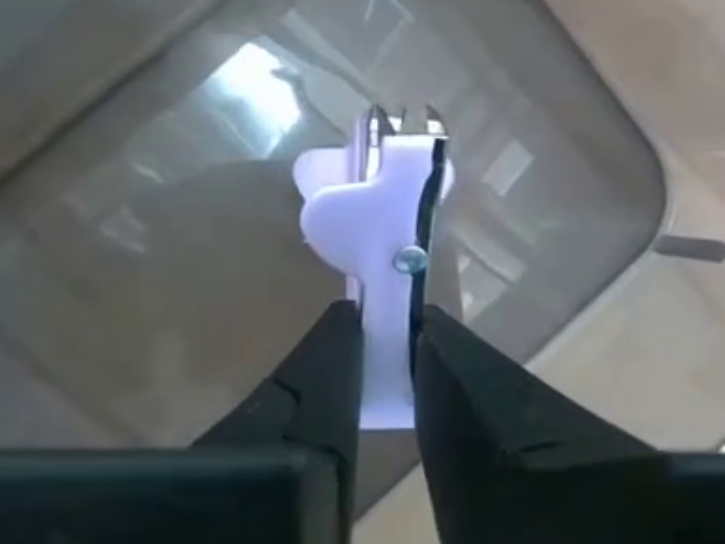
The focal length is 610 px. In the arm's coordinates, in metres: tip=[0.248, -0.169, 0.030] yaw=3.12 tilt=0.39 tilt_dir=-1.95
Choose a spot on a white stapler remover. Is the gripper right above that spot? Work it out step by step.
White stapler remover: at (365, 230)
Where the gripper would land: (346, 299)
Gap right in the image ≈ -0.005 m (measured parallel to the ground, though from here the point appears right of the landing spot)
Gap up in the image ≈ 0.017 m
Image right, in the arm's axes = (cos(yaw), sin(yaw)) = (cos(3.12), sin(3.12)) = (-1.000, 0.022)
Image up, in the arm's axes = (-sin(yaw), cos(yaw)) = (-0.022, -1.000)
Move = gap right · image right + gap up · image up = -0.005 · (-1.000, 0.022) + 0.017 · (-0.022, -1.000) = (0.005, -0.017) m
New position = tip + move = (0.248, -0.169) + (0.005, -0.017) = (0.253, -0.186) m
Length of the move = √(0.005² + (-0.017)²) = 0.018 m
Lined up (within 0.02 m)? 0.018 < 0.02, so yes
